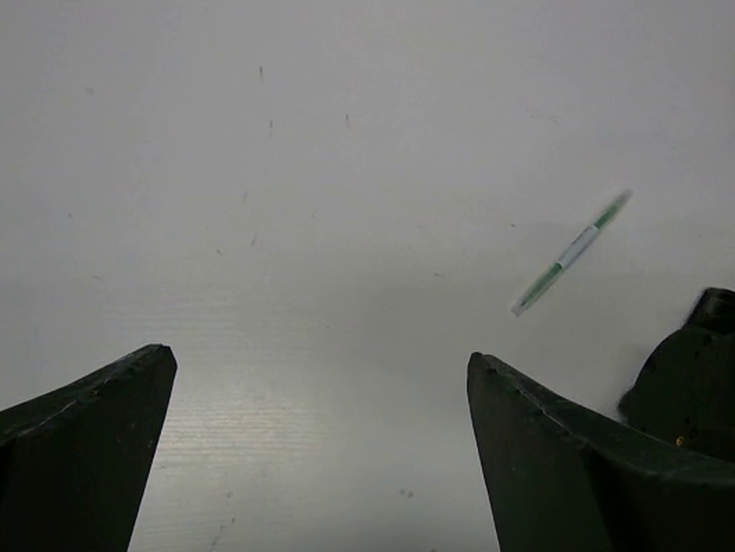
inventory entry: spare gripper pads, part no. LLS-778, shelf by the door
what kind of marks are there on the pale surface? small dark scuffs and specks
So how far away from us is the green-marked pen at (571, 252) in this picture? 440 millimeters
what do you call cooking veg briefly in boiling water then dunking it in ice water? blanching
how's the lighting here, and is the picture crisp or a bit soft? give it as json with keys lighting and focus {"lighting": "dim", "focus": "a bit soft"}
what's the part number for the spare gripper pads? the part number for the spare gripper pads is LLS-778.
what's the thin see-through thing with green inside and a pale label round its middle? it looks like a pen or marker.
